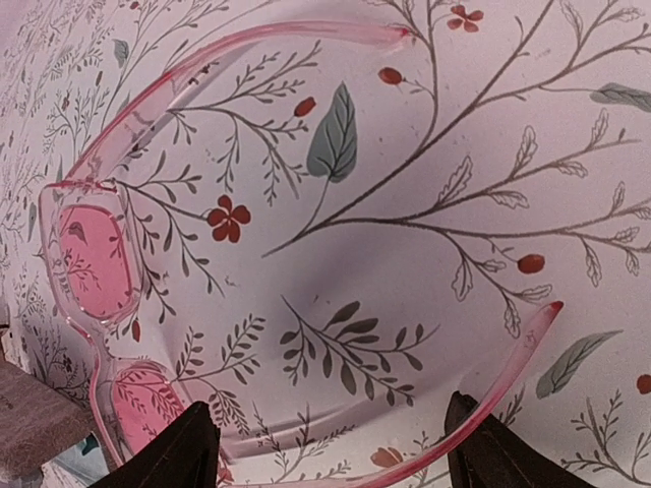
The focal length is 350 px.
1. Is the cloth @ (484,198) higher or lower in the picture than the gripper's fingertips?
higher
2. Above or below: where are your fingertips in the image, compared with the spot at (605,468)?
above
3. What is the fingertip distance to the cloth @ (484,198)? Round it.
8 cm
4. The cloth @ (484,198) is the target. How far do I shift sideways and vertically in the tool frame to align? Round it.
4 cm right and 6 cm up
